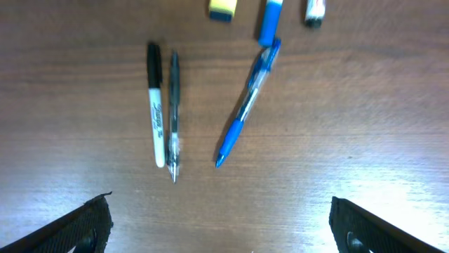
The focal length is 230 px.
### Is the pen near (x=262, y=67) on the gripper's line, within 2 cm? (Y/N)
N

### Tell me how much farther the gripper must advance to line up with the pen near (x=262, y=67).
approx. 16 cm

